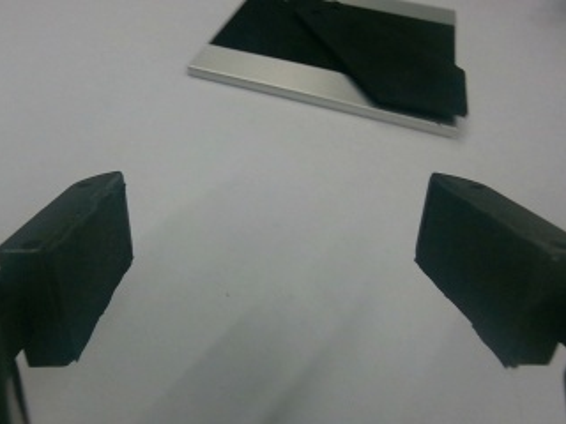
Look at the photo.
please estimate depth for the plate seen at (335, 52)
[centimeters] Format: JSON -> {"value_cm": 26.7}
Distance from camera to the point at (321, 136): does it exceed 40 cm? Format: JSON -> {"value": false}
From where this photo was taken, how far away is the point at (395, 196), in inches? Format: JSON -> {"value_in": 7.6}
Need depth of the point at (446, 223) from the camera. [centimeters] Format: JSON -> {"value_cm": 9.5}
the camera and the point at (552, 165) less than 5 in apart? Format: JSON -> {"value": false}
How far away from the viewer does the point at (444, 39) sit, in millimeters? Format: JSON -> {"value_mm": 307}
